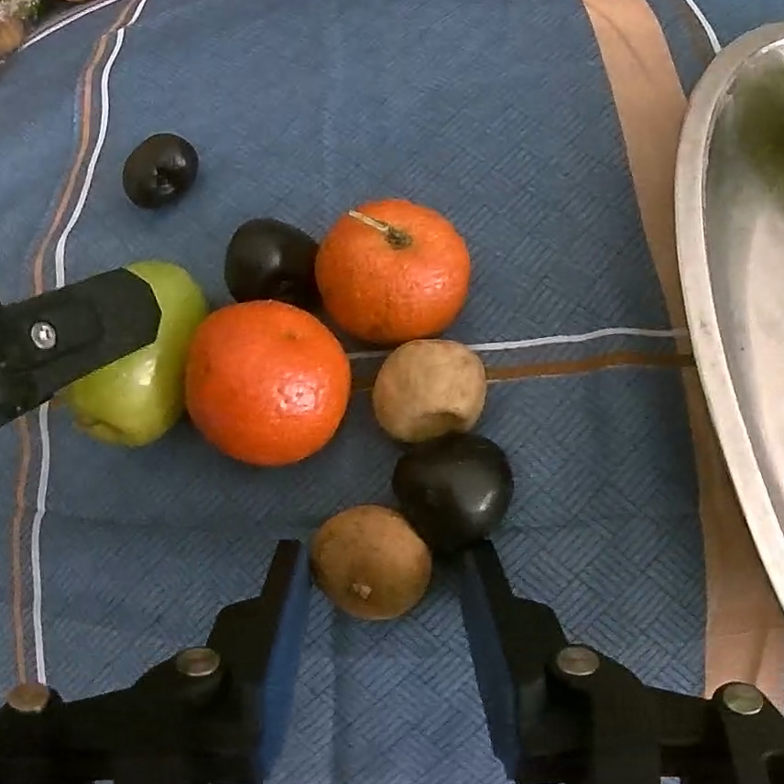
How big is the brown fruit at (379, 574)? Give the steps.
True size ≈ 2.6 cm
Opposite edges: (333, 517), (408, 610)
Size in the image = √((408 - 333)² + (610 - 517)²) = 119 px
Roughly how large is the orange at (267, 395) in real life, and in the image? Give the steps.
True size ≈ 3.6 cm
Opposite edges: (267, 300), (267, 465)
Size in the image = 465 - 300 = 165 px
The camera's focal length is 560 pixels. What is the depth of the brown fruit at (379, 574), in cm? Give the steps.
Depth = focal length × true size / size in the image = 560 × 2.6 / 119 = 12.2 cm
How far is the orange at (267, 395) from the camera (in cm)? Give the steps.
Depth = focal length × true size / size in the image = 560 × 3.6 / 165 = 12.2 cm
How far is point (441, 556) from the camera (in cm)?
12.3
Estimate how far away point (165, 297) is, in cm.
12.6
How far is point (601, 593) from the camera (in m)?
0.12
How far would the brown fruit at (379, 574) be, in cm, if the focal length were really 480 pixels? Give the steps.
Depth = focal length × true size / size in the image = 480 × 2.6 / 119 = 10.5 cm
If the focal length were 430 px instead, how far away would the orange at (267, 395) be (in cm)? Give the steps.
Depth = focal length × true size / size in the image = 430 × 3.6 / 165 = 9.4 cm
